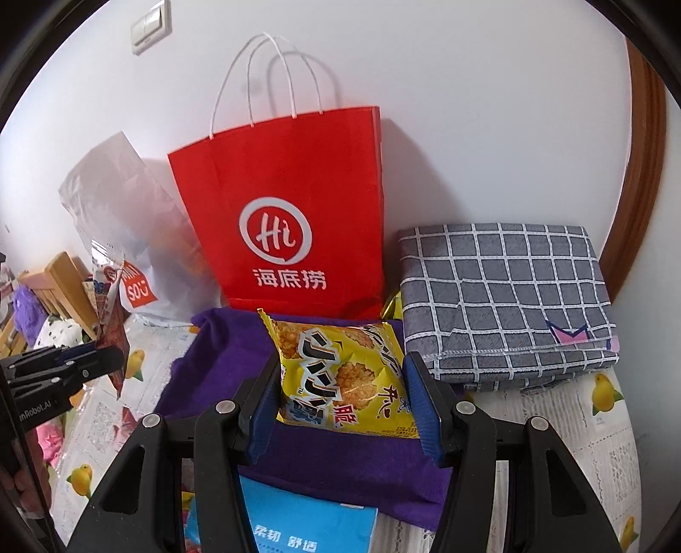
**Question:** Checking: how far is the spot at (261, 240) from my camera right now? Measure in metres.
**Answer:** The depth is 0.280 m.

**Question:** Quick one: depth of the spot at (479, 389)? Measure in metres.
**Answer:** About 0.257 m from the camera.

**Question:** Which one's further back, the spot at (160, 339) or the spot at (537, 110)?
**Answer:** The farther one is the spot at (160, 339).

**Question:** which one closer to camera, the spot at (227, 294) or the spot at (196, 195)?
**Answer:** The spot at (196, 195) is closer to the camera.

